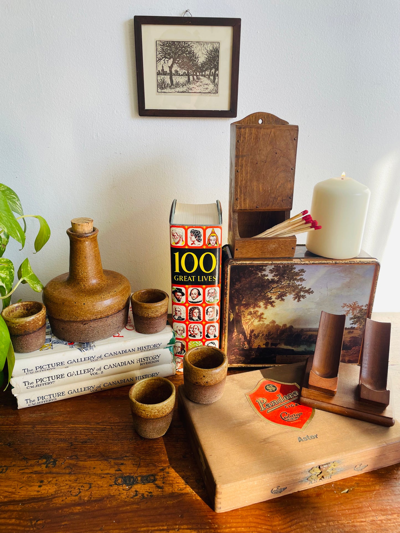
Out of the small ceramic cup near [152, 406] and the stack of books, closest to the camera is the small ceramic cup.
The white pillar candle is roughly 3 inches across.
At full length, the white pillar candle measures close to 5 inches.
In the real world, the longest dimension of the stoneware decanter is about 7 inches.
